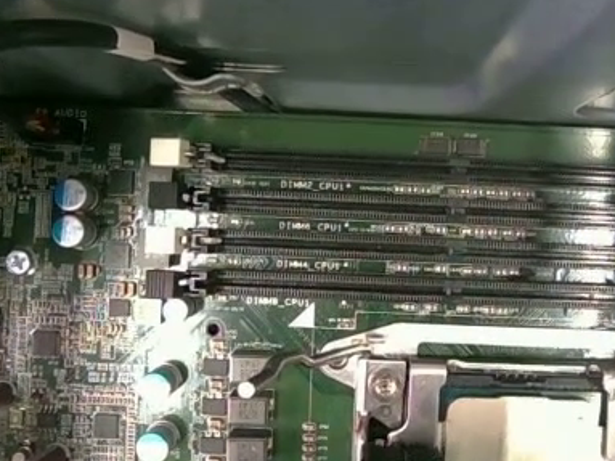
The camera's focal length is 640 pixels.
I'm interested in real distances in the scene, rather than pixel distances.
The distance from the point at [588, 145] to the point at [57, 262] is 14 cm.
The distance from the point at [397, 106] to the point at [73, 363] is 11 cm.
Relative to the camera, the point at [407, 320] sits at a depth of 17 cm.
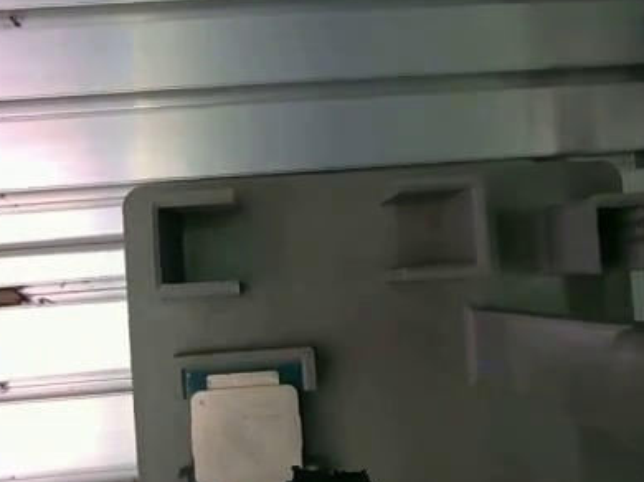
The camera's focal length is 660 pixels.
The distance from the point at [159, 357] to the point at [25, 245] is 7 cm.
The distance from the point at [629, 428] to the point at [395, 235] is 14 cm.
Relative to the camera, the point at [357, 137] sits at a depth of 29 cm.
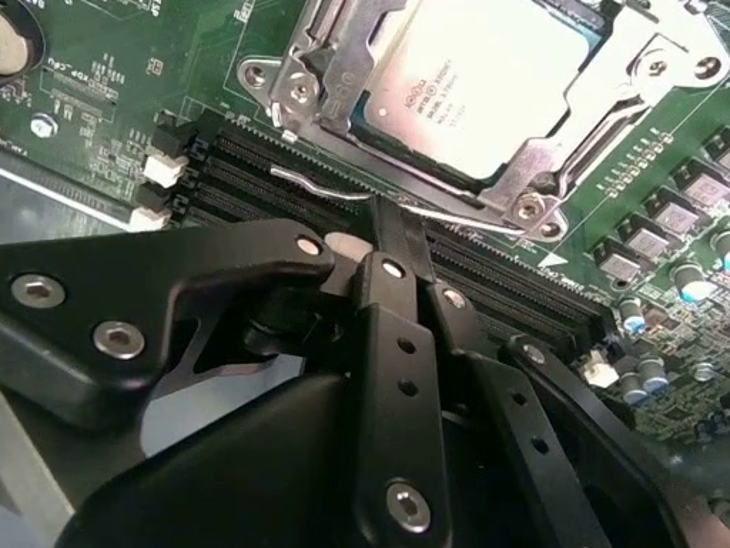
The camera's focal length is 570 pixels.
The distance from the point at [399, 367] to the point at [578, 327] is 12 cm.
The distance from the point at [575, 234] to the point at [375, 254] is 8 cm.
Relative to the camera, the point at [578, 327] sits at a depth of 19 cm.
